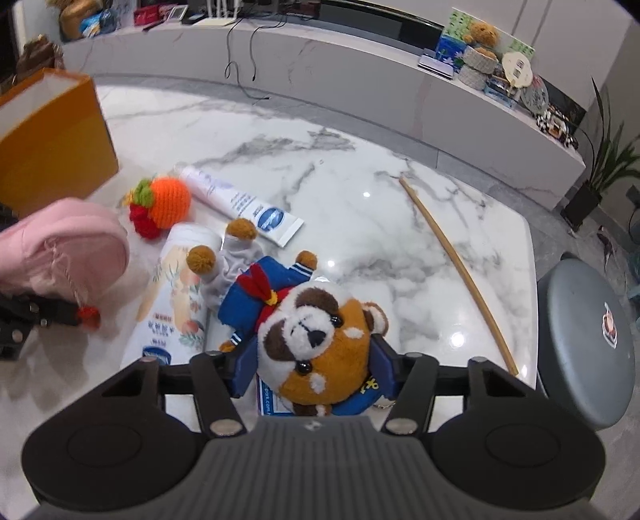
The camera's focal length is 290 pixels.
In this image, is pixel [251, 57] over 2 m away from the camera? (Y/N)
N.
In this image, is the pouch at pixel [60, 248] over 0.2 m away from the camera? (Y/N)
N.
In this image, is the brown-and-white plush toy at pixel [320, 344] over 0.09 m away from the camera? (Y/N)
Y.
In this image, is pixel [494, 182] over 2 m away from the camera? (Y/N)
N.
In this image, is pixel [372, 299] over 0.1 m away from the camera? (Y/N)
Y.
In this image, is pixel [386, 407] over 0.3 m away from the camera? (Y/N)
N.
